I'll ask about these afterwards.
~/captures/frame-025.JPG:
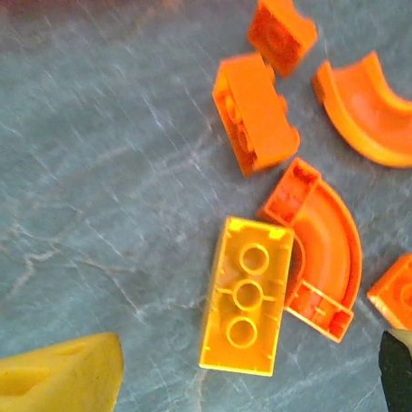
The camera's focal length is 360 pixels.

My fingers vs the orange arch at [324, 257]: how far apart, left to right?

3.8 centimeters right

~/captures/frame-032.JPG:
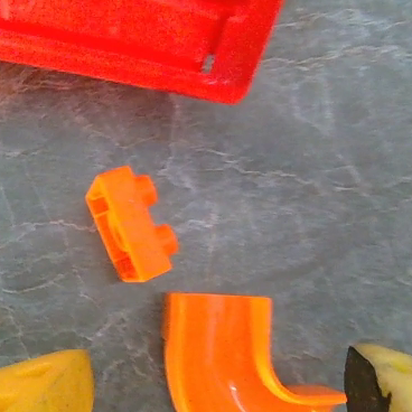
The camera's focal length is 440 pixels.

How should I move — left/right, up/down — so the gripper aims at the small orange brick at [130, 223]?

2.4 centimeters left and 1.5 centimeters up

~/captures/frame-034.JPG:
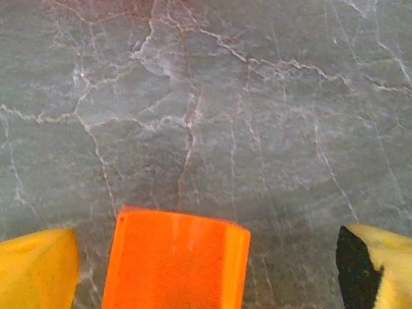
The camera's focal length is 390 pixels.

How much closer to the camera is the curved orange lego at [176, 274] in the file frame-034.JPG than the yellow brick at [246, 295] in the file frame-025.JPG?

6.4 centimeters

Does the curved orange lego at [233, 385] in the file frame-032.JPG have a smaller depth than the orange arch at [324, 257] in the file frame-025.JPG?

yep

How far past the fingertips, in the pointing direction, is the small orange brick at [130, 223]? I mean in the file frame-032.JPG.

about 3.7 centimeters

